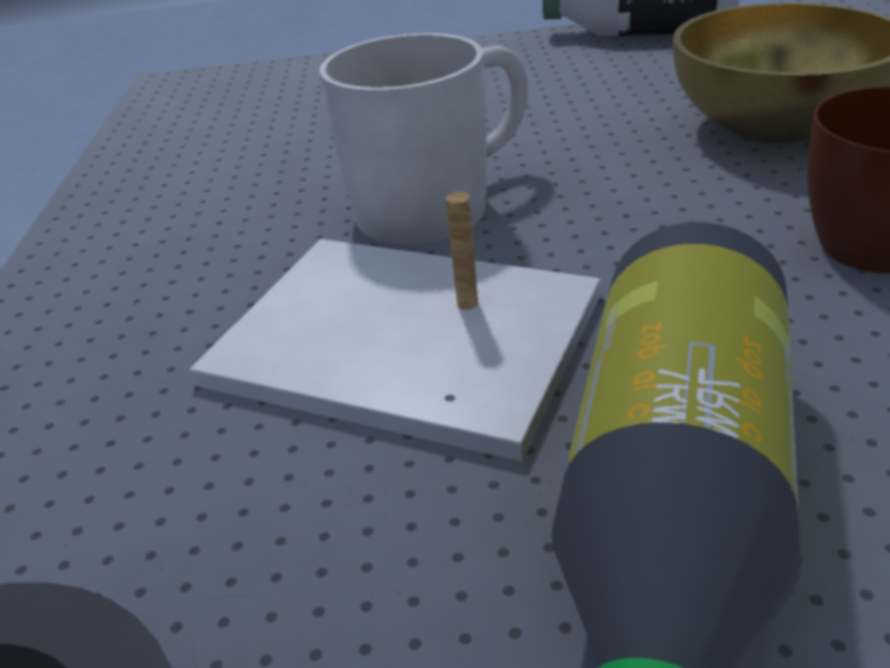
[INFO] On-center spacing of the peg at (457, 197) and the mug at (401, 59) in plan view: 4.2 inches
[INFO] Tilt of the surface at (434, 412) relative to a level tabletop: 0°
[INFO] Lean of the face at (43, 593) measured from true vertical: 90°
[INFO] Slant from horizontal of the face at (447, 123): 89°
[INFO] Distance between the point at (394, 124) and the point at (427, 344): 4.3 inches
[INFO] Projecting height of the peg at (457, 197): 2.0 inches
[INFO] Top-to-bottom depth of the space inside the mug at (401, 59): 3.1 inches
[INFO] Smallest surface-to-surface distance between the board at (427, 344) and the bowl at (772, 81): 5.8 inches
